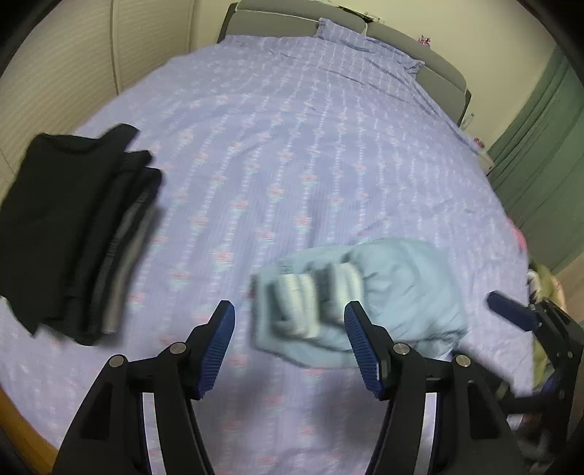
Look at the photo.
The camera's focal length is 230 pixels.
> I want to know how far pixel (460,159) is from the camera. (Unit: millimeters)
728 millimeters from the camera.
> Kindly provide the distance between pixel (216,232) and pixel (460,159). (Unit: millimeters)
My estimate is 1036 millimeters.
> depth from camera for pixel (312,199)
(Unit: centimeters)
36.8 centimeters.
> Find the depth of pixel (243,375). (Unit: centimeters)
About 23.8 centimeters from the camera.
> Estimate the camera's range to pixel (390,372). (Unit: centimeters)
I'd estimate 6.5 centimeters.
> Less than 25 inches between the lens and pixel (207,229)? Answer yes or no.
Yes.
